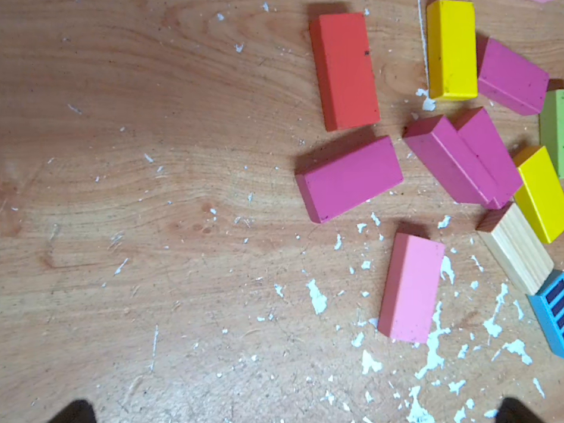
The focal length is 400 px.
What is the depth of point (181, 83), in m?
0.208
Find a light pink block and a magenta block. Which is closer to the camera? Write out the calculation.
Light pink block: pixel (416, 253), depth ≈ 24.4 cm
Magenta block: pixel (516, 82), depth ≈ 27.1 cm
Compare the depths: 24.4 < 27.1
Closer to the camera: light pink block
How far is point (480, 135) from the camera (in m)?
0.259
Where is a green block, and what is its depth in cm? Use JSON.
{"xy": [563, 112], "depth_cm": 28.7}
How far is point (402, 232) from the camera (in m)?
0.257
